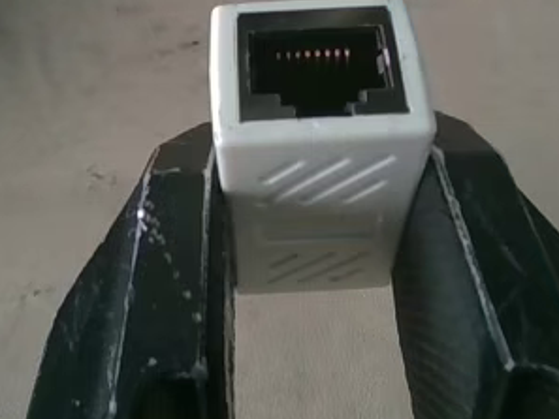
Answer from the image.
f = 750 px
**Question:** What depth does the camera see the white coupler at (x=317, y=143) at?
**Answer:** 75 millimetres

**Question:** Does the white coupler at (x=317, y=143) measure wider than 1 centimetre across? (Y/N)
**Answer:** Y

